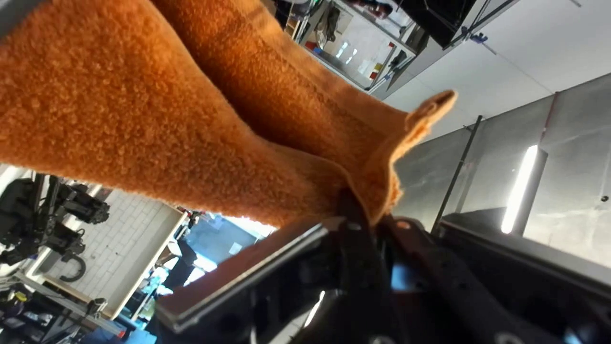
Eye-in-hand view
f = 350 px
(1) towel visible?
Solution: yes
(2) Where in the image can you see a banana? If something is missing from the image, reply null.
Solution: null
